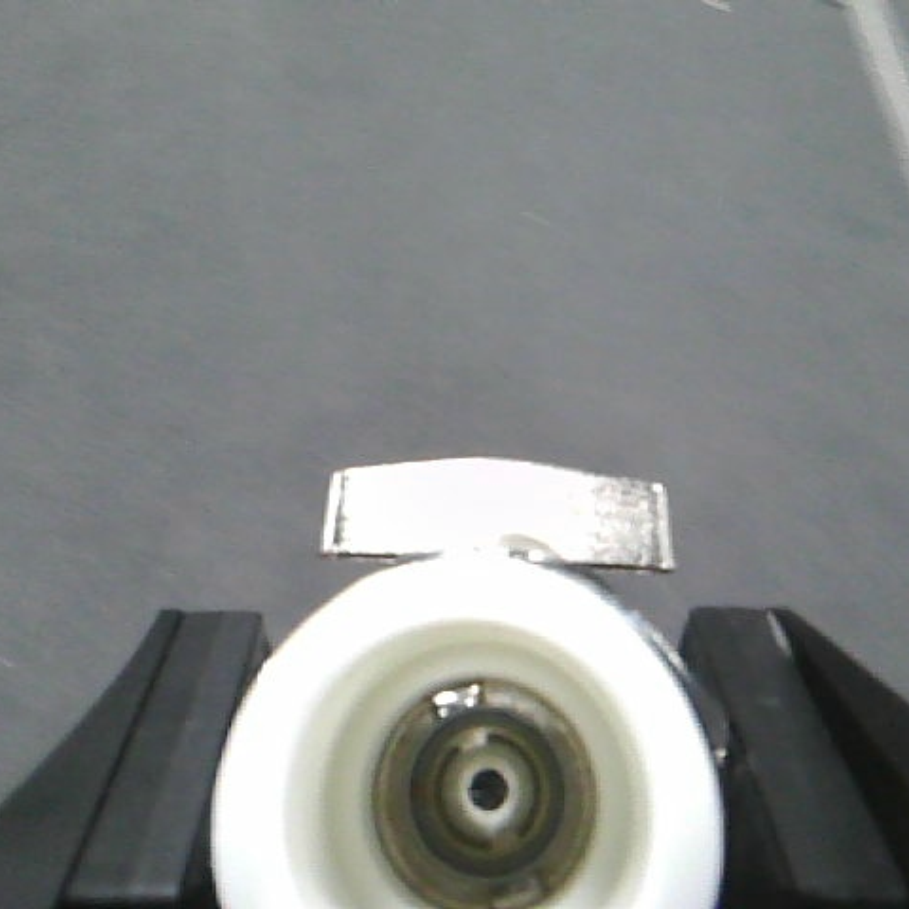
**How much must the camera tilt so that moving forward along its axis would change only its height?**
30 deg

